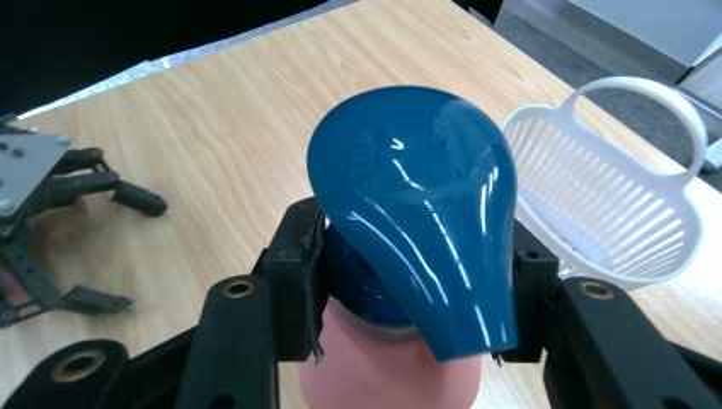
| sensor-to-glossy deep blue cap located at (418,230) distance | 6.2 cm |
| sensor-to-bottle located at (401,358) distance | 9.0 cm |
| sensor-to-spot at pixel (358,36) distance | 47.3 cm |
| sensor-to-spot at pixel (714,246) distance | 31.7 cm |
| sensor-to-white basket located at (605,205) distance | 28.5 cm |
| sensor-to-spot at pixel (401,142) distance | 6.7 cm |
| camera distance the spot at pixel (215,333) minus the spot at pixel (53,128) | -32.8 cm |
